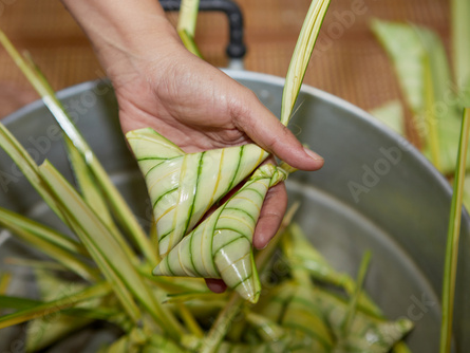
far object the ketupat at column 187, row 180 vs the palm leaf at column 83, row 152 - The palm leaf
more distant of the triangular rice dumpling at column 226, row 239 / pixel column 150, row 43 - Pixel column 150, row 43
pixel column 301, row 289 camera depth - 24.5 inches
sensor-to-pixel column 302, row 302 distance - 23.9 inches
